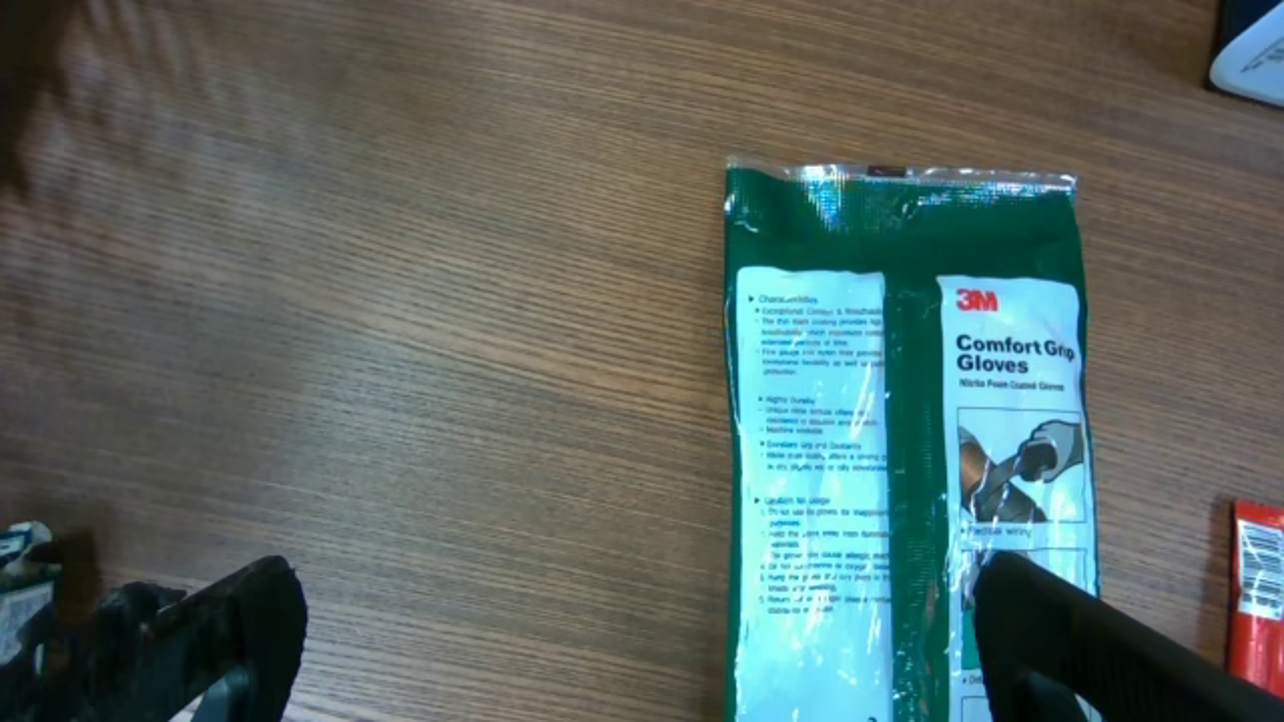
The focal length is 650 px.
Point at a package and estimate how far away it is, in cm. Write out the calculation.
Location: (907, 311)
Edge pixels: (735, 441), (1088, 440)
Span in pixels = √((1088 − 735)² + (441 − 440)²) = 353 px
True span ≈ 12.7 cm
Distance from the camera = focal length × true span ÷ span in pixels = 650 × 12.7 ÷ 353 = 23.4 cm
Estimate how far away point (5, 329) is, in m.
0.23
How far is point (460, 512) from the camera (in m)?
0.23
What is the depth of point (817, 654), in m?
0.21
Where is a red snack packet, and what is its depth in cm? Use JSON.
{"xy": [1254, 662], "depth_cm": 22.8}
